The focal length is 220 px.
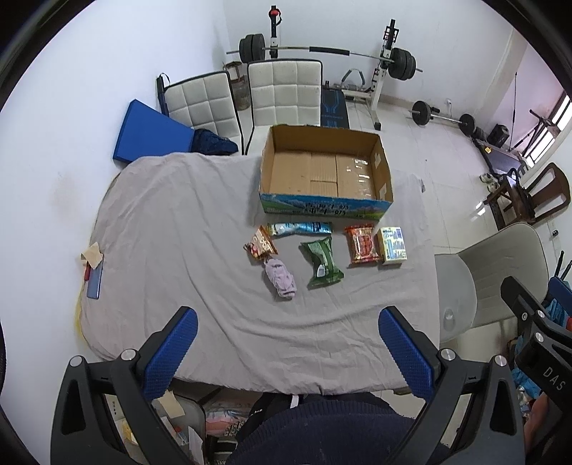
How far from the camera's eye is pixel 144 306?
0.49m

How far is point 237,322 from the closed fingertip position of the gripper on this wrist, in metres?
0.40

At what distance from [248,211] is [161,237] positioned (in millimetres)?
274

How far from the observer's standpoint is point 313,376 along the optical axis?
1.426 ft

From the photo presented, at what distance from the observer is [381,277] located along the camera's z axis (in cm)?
52.4

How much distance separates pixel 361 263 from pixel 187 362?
1.669ft

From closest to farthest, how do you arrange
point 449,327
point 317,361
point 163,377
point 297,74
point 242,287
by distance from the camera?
point 163,377 → point 317,361 → point 242,287 → point 449,327 → point 297,74

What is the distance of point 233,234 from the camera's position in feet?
1.88

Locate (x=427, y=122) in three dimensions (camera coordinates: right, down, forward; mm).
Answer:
(1454, -1253, 1679)

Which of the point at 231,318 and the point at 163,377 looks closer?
the point at 163,377

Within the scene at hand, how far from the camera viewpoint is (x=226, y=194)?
2.043 ft

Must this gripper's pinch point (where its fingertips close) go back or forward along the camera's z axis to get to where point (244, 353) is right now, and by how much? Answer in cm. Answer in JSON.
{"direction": "forward", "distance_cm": 32.5}

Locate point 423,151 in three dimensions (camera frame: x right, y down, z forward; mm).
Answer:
(1293, -868, 1654)

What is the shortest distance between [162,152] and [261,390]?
102.4 centimetres

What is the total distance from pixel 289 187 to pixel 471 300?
0.99 m

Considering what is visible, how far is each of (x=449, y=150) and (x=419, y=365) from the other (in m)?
2.53

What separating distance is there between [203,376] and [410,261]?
0.62m

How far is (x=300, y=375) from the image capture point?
0.44 meters

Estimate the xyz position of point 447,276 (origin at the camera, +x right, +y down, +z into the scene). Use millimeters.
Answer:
(735, 153, 801)

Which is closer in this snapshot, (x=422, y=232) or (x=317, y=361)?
(x=317, y=361)

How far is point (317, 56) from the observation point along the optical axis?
149.9 centimetres

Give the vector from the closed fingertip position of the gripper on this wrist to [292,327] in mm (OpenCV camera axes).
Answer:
(12, 162, 350)

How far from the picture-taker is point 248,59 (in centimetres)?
128.8

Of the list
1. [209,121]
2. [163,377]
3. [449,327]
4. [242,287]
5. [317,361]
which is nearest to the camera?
[163,377]

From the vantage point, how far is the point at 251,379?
17.03 inches

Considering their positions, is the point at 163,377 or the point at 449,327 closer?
the point at 163,377

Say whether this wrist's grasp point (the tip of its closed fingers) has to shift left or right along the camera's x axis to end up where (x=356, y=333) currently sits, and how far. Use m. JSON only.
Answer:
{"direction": "right", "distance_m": 0.165}
